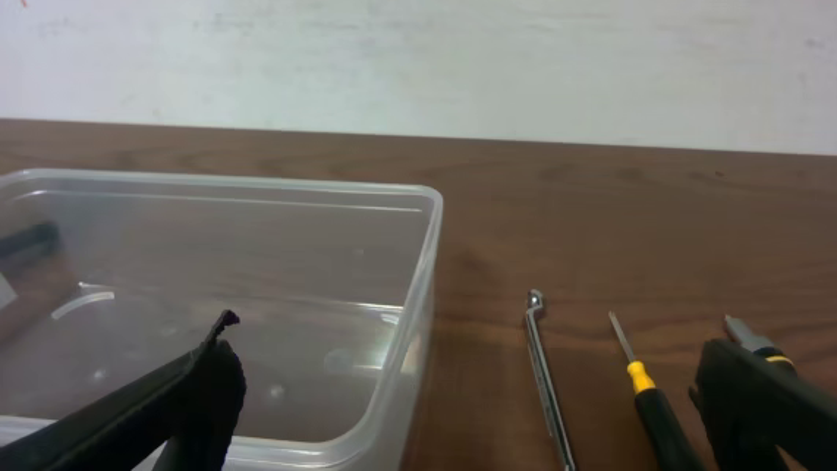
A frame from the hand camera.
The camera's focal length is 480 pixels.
In the direction the fingers point, how far is the fat black-and-yellow screwdriver @ (669, 436) ahead of the jaws? (in cm) -> Around 10.5 cm.
What lateral offset separates the fat black-and-yellow screwdriver @ (669, 436) from the gripper's fingertips? (in cm) -> Right 10.7 cm.
To get my fingers lined up with the container @ (164, 248), which way and how far do I move sideways? (in cm) -> Left 22.9 cm.
How far is the container @ (164, 248) beyond where the jaws currently end, along the gripper axis? (in cm) -> Around 23.8 cm.
